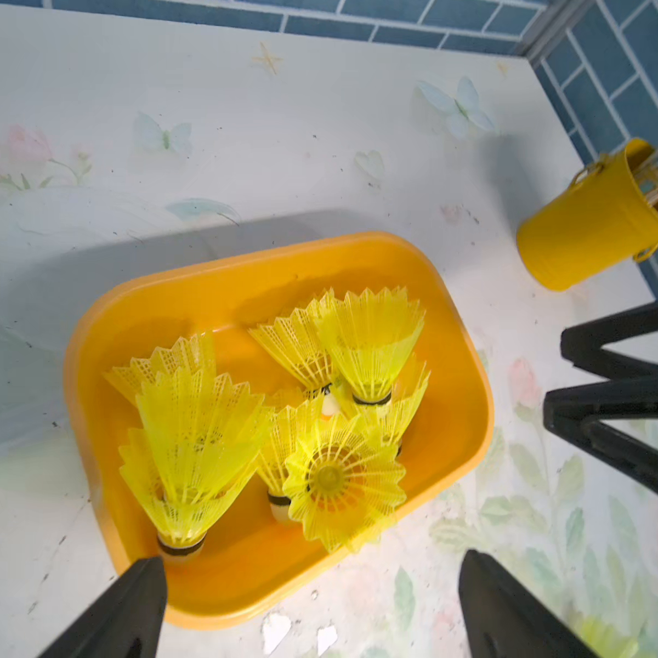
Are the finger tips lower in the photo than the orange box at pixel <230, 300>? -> yes
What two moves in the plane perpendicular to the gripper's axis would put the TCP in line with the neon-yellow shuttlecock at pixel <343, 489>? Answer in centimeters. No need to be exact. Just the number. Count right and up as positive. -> 2, -8
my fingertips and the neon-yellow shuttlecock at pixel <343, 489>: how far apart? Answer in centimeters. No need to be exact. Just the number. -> 13
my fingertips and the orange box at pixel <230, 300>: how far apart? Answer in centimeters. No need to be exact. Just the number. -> 18
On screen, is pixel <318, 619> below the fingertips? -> yes
